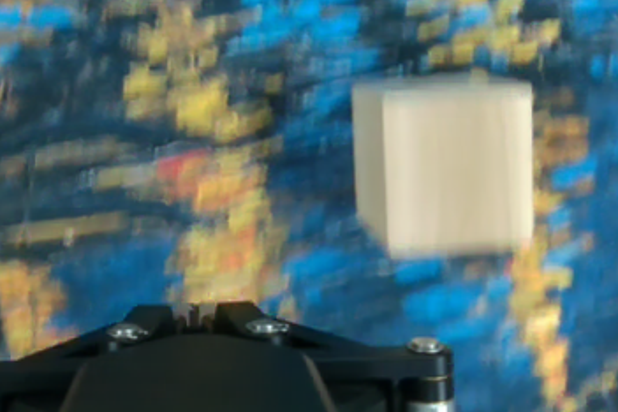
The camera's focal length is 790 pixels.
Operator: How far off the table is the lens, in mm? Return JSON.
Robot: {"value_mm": 367}
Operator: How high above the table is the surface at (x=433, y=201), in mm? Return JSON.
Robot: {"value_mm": 59}
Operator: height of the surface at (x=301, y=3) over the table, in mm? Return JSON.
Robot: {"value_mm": 0}
